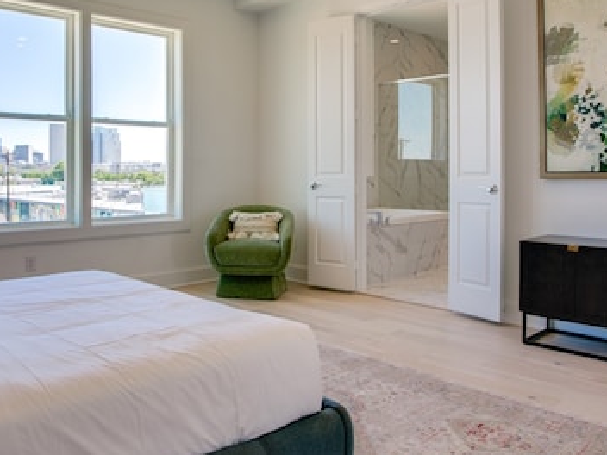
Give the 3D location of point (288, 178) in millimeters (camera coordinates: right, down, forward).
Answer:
(-160, -513, 5728)

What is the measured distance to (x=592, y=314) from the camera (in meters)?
3.42

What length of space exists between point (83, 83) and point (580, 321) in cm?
409

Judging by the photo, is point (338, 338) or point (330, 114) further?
point (330, 114)

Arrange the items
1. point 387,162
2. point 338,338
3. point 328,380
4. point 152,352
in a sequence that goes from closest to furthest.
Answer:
1. point 152,352
2. point 328,380
3. point 338,338
4. point 387,162

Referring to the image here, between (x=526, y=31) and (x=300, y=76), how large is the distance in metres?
2.22

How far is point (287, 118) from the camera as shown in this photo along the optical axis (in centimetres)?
567

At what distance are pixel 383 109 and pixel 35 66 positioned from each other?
3.98 m

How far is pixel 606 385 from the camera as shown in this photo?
3.04m

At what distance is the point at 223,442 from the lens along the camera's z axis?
1.59 metres

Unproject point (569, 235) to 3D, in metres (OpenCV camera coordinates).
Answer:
(1.77, 0.04, 3.89)

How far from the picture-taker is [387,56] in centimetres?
666

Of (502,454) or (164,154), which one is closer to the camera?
(502,454)

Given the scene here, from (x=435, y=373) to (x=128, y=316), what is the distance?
1.83 metres

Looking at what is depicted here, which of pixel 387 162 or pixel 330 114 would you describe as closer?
pixel 330 114

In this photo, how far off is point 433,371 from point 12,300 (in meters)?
2.16

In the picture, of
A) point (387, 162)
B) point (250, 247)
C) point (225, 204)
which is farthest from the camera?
point (387, 162)

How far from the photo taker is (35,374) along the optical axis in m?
1.38

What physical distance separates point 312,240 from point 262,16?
2.45m

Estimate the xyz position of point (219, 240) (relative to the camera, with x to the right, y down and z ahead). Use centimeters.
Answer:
(-76, 11, 500)

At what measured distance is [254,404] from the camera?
1678 mm

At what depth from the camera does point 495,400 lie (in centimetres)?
276

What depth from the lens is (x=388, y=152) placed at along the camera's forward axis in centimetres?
699
